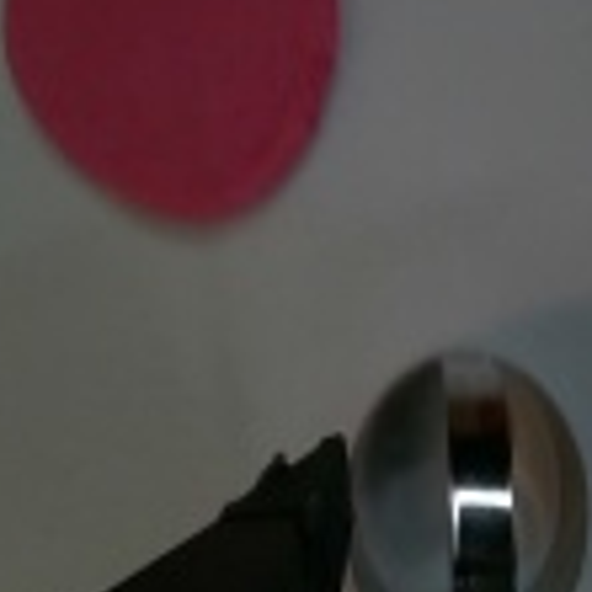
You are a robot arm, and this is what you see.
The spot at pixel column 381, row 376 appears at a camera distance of 231 mm.
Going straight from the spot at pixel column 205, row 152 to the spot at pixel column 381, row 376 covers 67 mm.
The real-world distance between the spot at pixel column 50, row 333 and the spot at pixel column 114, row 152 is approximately 42 mm.
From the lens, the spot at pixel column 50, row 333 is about 246 mm away.
